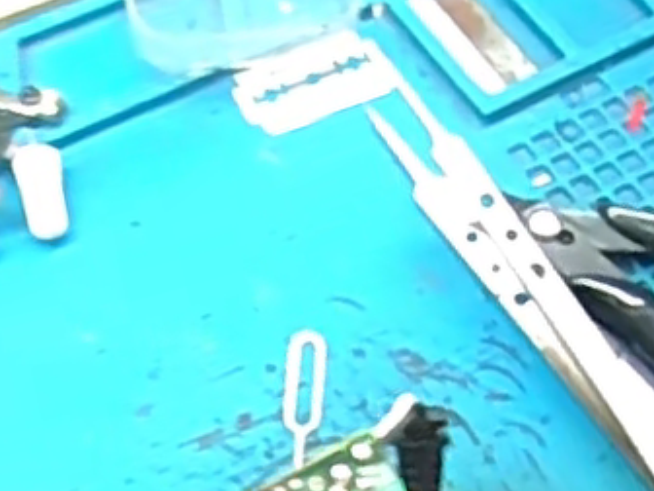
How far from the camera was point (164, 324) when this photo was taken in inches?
11.30

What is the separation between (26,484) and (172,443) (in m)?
0.033

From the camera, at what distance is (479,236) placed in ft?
0.989

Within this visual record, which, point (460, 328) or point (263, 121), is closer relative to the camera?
point (460, 328)

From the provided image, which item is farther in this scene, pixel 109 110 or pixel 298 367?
pixel 109 110

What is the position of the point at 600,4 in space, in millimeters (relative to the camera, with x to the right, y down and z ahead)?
(78, -69, 348)

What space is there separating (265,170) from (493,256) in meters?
0.062

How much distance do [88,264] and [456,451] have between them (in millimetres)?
98

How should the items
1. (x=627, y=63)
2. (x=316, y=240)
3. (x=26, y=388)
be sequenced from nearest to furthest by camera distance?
(x=26, y=388) → (x=316, y=240) → (x=627, y=63)

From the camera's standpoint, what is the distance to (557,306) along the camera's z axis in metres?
0.282

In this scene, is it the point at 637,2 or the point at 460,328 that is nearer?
the point at 460,328

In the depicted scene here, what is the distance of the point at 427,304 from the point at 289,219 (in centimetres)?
4.1

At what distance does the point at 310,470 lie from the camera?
22.5 cm

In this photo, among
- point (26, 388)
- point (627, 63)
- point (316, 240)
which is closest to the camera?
point (26, 388)

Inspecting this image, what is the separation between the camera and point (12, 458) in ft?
0.874

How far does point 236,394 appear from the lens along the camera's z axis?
279 mm

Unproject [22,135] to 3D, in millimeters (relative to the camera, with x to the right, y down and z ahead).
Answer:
(-78, -28, 307)

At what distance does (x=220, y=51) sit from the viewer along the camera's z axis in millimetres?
326

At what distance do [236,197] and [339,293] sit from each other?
0.037 metres

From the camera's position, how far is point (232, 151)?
315 mm

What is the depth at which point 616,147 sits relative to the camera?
325 mm

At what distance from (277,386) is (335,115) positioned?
8.0 centimetres

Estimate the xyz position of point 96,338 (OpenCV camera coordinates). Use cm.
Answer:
(-5.4, 2.2, 28.4)
